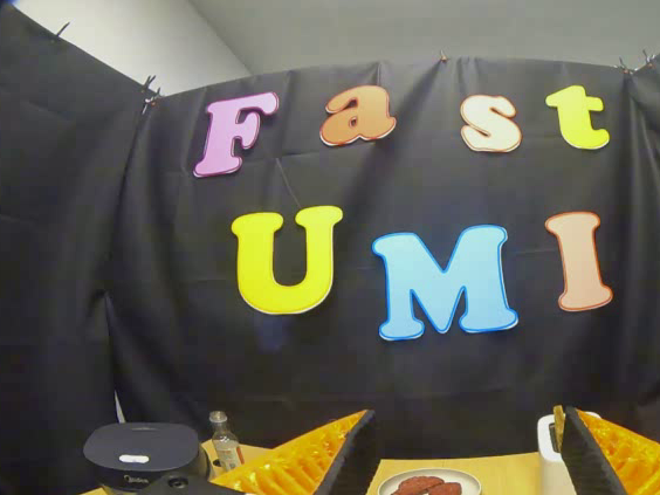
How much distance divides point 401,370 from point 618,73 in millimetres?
1514

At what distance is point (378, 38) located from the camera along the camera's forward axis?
9.488ft

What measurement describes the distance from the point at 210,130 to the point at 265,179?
0.381 m

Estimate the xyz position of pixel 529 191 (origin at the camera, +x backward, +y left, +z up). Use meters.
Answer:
(-0.990, -0.578, 0.196)

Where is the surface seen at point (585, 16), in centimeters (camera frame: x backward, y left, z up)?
(-185.2, -167.8, 206.5)

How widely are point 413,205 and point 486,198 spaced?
0.214 metres

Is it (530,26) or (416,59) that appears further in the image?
(530,26)

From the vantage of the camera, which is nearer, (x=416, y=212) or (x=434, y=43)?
(x=416, y=212)

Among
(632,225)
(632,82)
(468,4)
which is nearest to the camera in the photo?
(632,225)

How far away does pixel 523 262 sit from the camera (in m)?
0.934

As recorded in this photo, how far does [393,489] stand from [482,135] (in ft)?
3.758

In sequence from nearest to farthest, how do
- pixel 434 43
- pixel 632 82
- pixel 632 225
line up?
pixel 632 225 → pixel 632 82 → pixel 434 43

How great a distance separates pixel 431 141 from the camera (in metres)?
1.113

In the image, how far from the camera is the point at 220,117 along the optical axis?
52.18 inches

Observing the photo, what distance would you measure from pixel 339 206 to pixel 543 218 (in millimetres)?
597

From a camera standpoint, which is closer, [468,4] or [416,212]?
[416,212]

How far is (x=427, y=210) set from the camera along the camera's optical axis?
1.044m

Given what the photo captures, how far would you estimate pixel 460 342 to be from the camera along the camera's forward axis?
0.923 m

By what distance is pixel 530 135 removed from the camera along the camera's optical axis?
1050mm

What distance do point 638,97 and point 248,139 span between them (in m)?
1.445

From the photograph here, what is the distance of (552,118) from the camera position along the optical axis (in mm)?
1051

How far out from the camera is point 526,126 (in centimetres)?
106.3

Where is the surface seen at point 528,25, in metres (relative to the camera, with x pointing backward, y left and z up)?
(-2.211, -1.356, 2.064)
